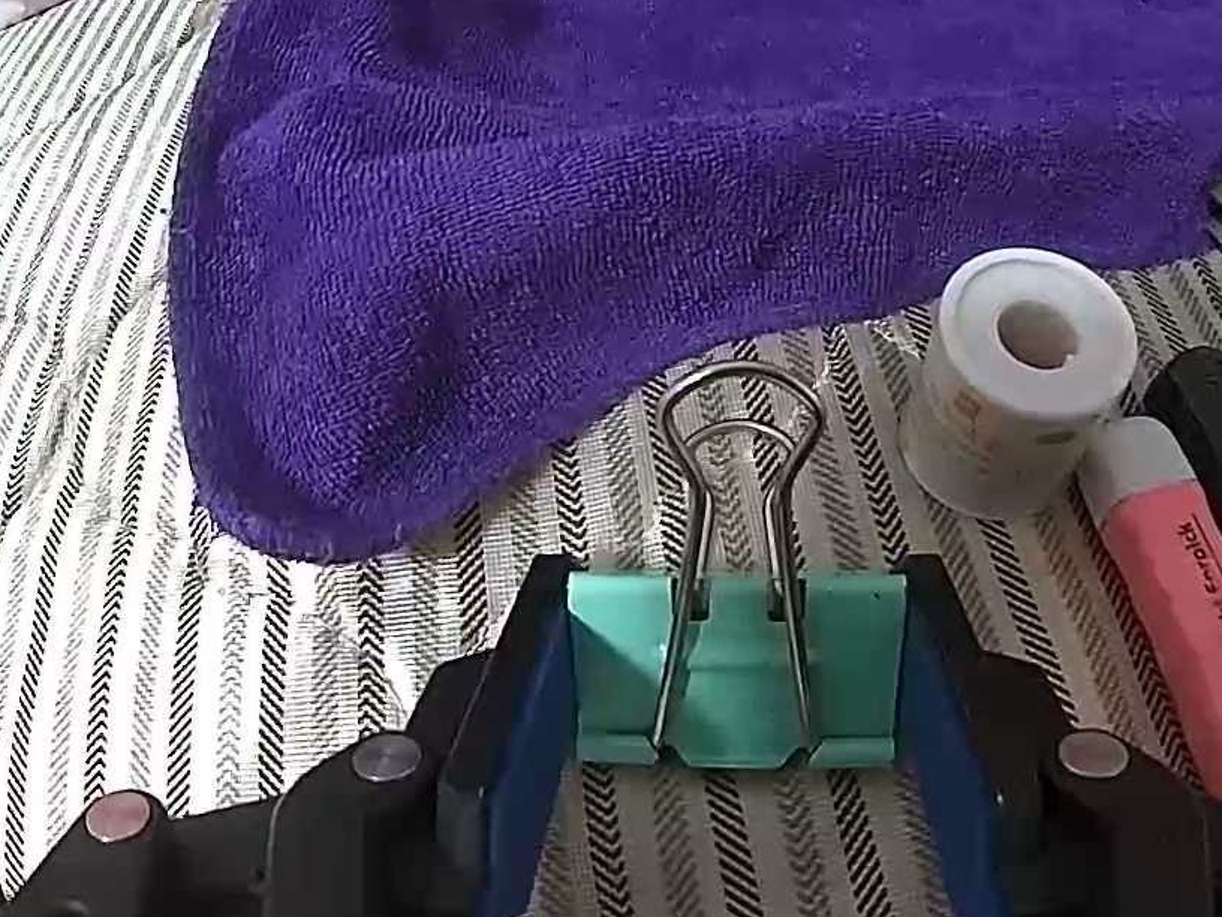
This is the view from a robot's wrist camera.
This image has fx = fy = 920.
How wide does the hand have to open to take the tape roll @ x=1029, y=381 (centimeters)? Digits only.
2.5
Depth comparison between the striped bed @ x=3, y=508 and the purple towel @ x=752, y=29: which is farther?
purple towel
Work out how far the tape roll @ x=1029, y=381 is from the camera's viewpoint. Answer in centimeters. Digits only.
11.5
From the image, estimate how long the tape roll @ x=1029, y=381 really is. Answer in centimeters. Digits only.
4.0
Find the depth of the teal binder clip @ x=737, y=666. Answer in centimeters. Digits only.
10.8
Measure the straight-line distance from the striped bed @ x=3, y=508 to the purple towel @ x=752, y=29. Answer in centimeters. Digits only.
19.2
